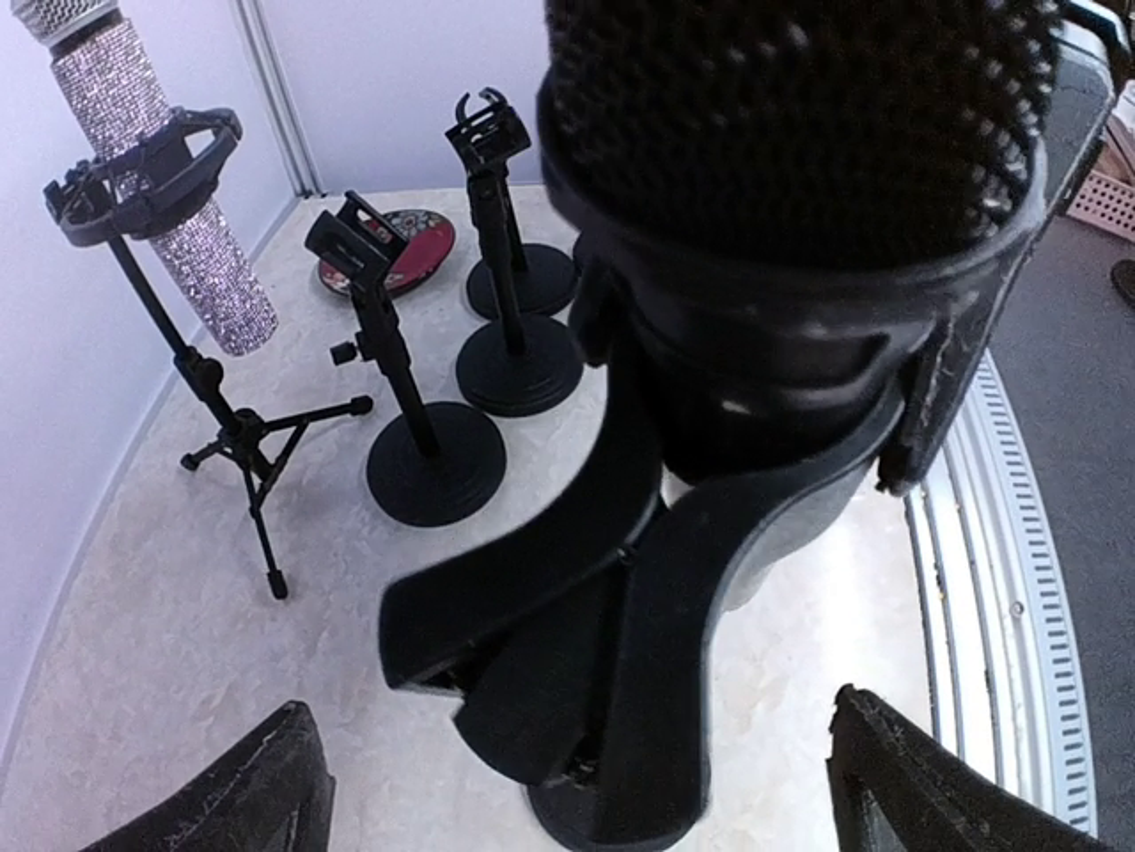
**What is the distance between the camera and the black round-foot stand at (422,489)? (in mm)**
464 mm.

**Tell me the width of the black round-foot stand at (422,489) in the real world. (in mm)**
110 mm.

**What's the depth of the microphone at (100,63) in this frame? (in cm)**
17.3 cm.

